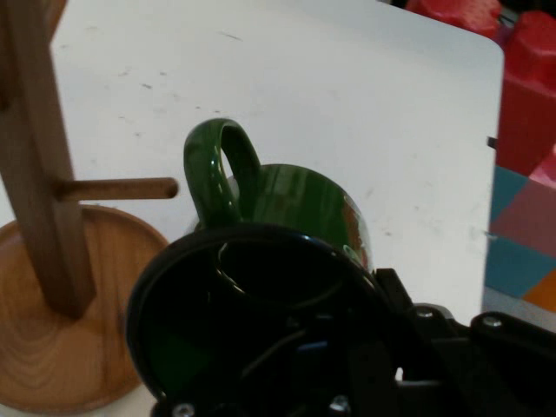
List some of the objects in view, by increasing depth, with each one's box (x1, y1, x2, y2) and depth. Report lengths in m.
wooden mug rack: [0, 0, 178, 414]; 0.299 m
red plastic block: [496, 11, 556, 176]; 0.804 m

